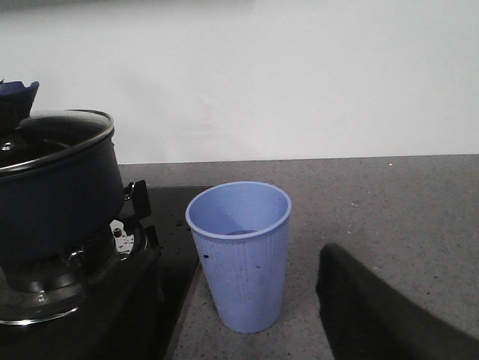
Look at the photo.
**Question:** How long is the ribbed pale blue cup at (241, 256) physically? Round it.
**Answer:** Around 12 cm, longest side.

**Question:** Please work out how wide the ribbed pale blue cup at (241, 256) is. Round it.
**Answer:** Roughly 7 cm.

**Question:** Say which is nearer to the lens: the ribbed pale blue cup at (241, 256) or the grey speckled counter at (389, 203).
**Answer:** The closer one is the ribbed pale blue cup.

